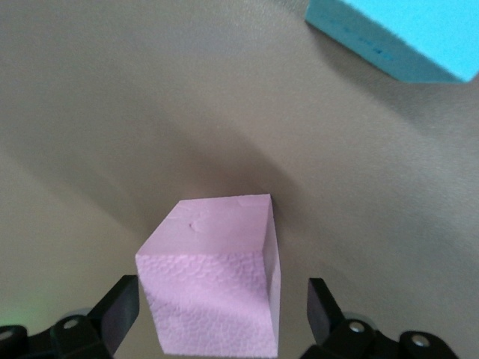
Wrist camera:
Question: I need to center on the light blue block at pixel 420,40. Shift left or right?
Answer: Right for the light blue block at pixel 420,40.

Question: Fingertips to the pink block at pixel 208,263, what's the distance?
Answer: That's about 0.051 m.

